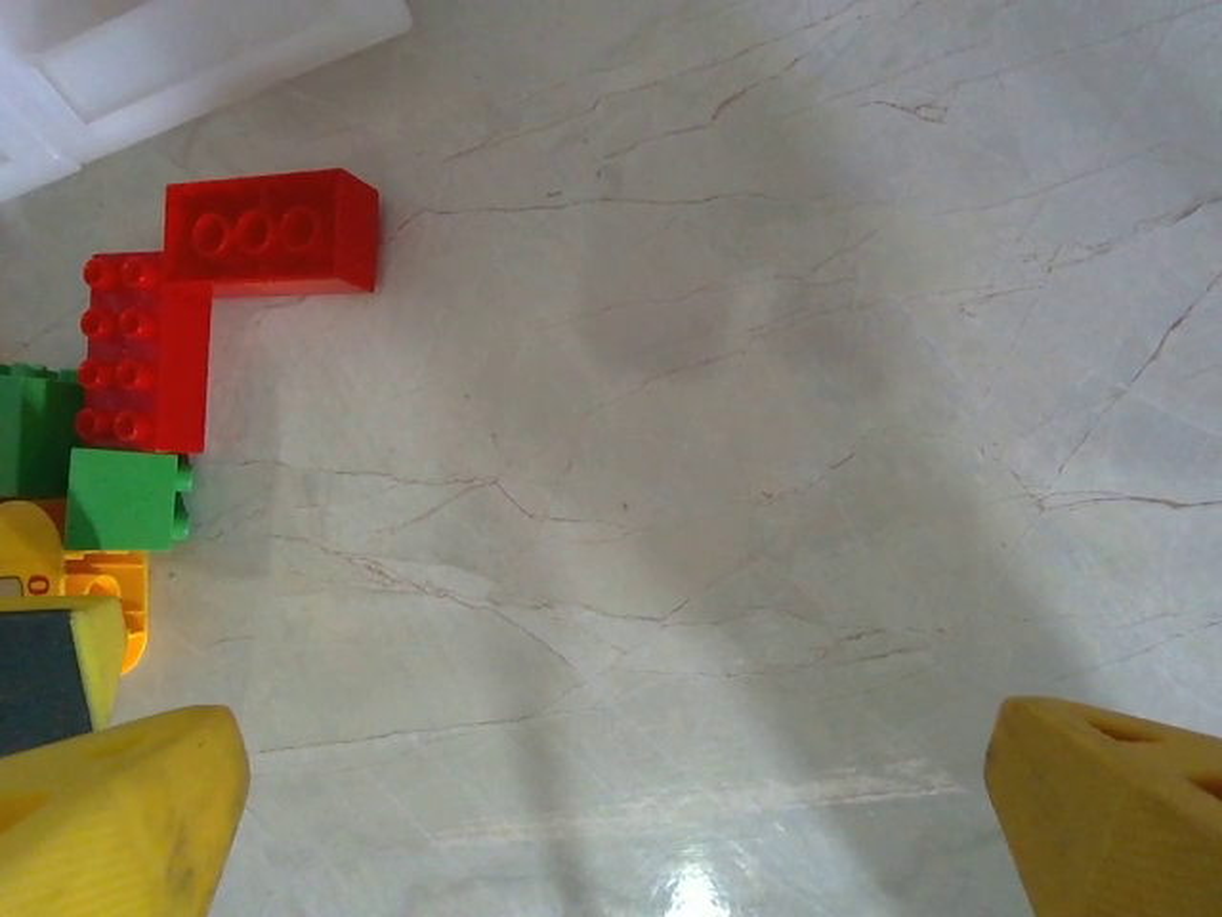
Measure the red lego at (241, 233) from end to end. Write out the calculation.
Physical span ~ 6.7 cm
Edges: (164, 236), (378, 229)
Span in pixels = sqrt((378 - 164)**2 + (236 - 229)**2) = 214 px
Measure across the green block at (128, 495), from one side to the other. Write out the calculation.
Physical span ~ 3.1 cm
Edges: (125, 549), (132, 452)
Span in pixels = sqrt((132 - 125)**2 + (549 - 452)**2) = 97 px
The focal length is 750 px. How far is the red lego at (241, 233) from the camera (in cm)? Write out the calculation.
Distance from the camera = focal length * physical span / span in pixels = 750 * 6.7 / 214 = 23.5 cm
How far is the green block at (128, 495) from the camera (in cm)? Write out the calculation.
Distance from the camera = focal length * physical span / span in pixels = 750 * 3.1 / 97 = 24.0 cm
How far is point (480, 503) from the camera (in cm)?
22.3
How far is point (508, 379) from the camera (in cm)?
22.0
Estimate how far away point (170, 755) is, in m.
0.079
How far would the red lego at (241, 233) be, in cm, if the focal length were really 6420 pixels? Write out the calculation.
Distance from the camera = focal length * physical span / span in pixels = 6420 * 6.7 / 214 = 201.0 cm
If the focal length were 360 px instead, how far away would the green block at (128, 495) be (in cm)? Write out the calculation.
Distance from the camera = focal length * physical span / span in pixels = 360 * 3.1 / 97 = 11.5 cm
